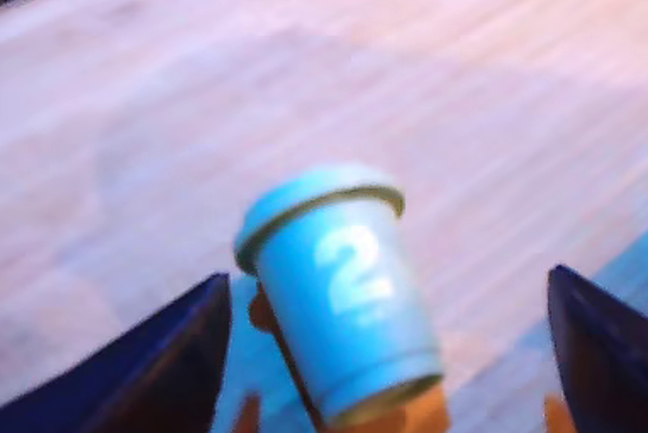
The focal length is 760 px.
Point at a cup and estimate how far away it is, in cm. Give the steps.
Location: (319, 240)
Endpoints: (293, 180), (410, 397)
Apparent span = √((410 − 293)² + (397 − 180)²) = 247 px
Actual span ≈ 4.5 cm
Distance from the camera = focal length × actual span / apparent span = 760 × 4.5 / 247 = 13.8 cm
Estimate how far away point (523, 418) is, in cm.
15.0
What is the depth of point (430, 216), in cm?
18.2
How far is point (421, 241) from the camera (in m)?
0.18
